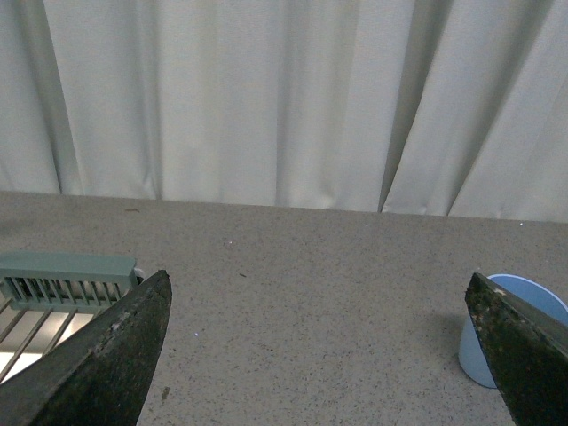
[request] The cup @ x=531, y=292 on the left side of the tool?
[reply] no
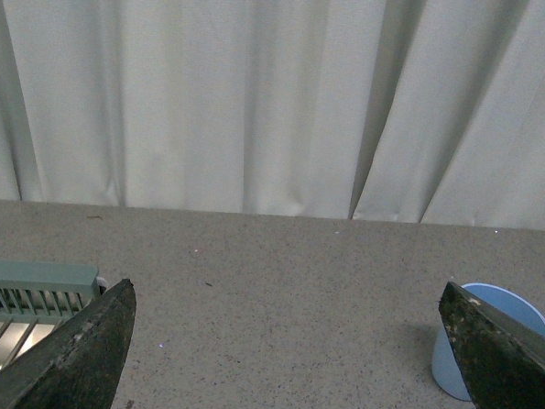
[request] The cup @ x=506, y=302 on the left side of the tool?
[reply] no
